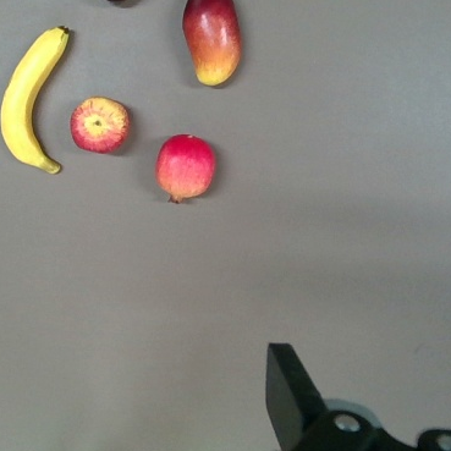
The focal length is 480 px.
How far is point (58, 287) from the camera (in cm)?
68.0
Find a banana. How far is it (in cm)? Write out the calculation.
Location: (34, 67)
Edges: (28, 164), (37, 38)
Apparent span = √((37 − 28)² + (164 − 38)²) = 126 px
Real span ≈ 16.3 cm
Depth = focal length × real span ÷ apparent span = 480 × 16.3 ÷ 126 = 62.1 cm
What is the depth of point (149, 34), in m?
0.623
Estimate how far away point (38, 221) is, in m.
0.671
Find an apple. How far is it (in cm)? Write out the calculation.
Location: (99, 119)
Edges: (71, 120), (128, 129)
Apparent span = √((128 − 71)² + (129 − 120)²) = 58 px
Real span ≈ 7.1 cm
Depth = focal length × real span ÷ apparent span = 480 × 7.1 ÷ 58 = 58.8 cm
